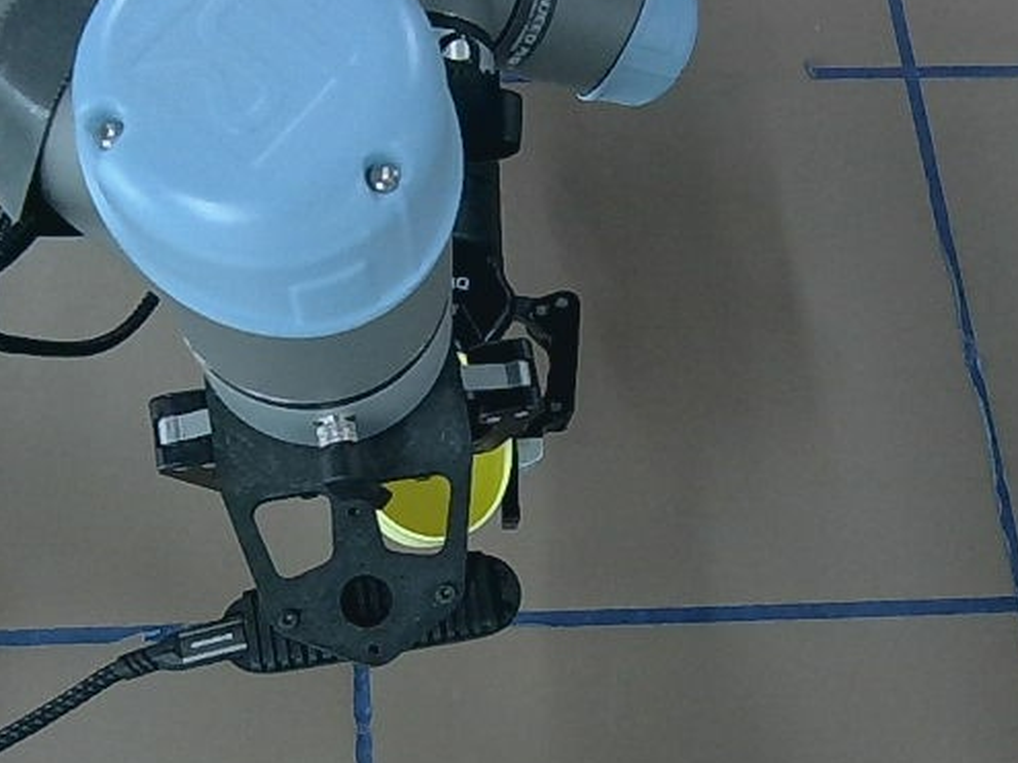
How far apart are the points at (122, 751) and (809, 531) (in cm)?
43.0
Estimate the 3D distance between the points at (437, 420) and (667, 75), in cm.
39.1
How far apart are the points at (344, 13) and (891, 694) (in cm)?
66.3
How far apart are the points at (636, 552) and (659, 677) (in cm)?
7.8
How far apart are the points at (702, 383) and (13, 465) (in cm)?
43.5
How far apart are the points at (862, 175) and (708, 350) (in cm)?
18.2
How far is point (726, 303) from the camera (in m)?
0.936
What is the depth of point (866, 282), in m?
0.955
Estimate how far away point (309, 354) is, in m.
0.329
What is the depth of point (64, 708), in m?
0.815
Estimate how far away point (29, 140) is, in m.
0.306
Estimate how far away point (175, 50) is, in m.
0.273
